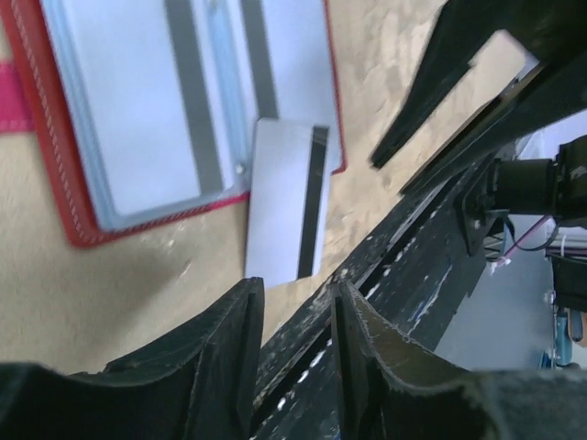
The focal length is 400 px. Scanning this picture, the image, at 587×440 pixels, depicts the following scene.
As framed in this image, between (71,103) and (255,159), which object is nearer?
(71,103)

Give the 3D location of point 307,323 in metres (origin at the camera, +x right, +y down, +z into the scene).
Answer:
(0.009, 0.062, 0.237)

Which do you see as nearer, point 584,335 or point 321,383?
point 321,383

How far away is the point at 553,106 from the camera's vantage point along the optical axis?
0.117 m

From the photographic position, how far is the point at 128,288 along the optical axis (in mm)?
158

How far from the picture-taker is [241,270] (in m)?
0.198

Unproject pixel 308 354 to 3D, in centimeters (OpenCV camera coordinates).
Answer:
(0.9, 8.2, 23.8)

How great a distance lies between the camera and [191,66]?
15.8cm

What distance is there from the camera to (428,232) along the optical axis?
1.133ft

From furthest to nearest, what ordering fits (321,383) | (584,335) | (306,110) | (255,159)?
(584,335) > (321,383) > (306,110) > (255,159)

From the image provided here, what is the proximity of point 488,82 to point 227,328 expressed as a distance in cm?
47.7

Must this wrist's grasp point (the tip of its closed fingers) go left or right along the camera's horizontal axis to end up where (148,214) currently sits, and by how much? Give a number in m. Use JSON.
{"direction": "left", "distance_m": 0.056}

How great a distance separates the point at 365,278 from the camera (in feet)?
0.929

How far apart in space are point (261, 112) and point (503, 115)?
104mm

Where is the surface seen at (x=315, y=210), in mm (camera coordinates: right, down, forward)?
(12, -5, 221)

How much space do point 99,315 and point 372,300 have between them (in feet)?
0.616

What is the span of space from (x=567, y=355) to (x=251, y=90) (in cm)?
96.5

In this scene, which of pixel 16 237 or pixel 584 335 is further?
pixel 584 335

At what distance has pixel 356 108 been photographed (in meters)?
0.263

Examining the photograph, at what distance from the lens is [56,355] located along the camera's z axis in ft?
0.461

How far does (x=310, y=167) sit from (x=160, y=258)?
9.1 centimetres

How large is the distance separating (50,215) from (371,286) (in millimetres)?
210

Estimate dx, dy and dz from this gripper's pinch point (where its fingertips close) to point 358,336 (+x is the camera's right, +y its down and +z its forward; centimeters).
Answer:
(1.3, 0.1, -5.9)

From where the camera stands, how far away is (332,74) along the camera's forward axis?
22.6 cm

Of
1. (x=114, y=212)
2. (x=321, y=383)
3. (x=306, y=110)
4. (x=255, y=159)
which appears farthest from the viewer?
(x=321, y=383)

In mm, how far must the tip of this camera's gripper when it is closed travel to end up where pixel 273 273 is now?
64

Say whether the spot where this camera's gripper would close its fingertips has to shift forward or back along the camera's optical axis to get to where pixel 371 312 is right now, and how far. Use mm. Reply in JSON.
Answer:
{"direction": "back", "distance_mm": 43}
